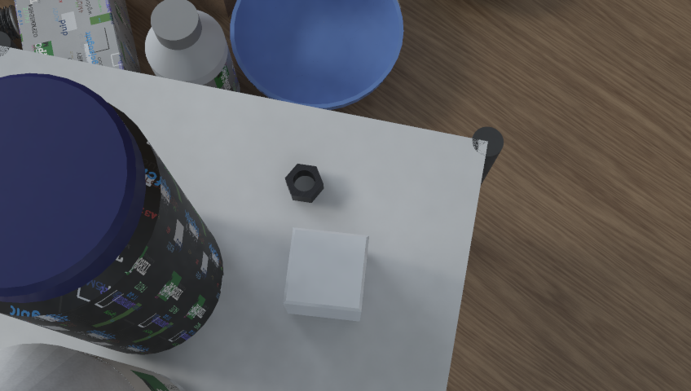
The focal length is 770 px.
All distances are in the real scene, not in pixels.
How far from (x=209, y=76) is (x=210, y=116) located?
14.0 centimetres

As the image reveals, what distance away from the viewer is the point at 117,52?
1.705 feet

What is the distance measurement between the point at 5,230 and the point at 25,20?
1.202 ft

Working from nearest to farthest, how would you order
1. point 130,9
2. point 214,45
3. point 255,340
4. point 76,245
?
point 76,245, point 255,340, point 214,45, point 130,9

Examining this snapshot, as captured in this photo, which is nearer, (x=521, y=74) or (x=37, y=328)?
(x=37, y=328)

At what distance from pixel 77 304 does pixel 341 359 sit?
15.4cm

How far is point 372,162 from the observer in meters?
0.376

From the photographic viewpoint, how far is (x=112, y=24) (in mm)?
526

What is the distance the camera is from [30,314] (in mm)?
221

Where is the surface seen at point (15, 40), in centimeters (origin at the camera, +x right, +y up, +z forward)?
(-25.9, 12.2, 60.2)

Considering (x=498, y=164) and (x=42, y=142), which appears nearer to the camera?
(x=42, y=142)

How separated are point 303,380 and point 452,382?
0.690 ft

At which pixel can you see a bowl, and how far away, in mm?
[316,48], 597 mm

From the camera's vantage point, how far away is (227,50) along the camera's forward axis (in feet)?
1.730

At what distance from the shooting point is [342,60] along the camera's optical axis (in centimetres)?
59.4

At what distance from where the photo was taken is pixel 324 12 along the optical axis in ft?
1.986

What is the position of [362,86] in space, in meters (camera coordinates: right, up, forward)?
(0.012, 0.081, 0.575)

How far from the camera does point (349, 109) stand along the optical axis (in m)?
0.587

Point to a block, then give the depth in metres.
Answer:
[326, 274], 0.326 metres
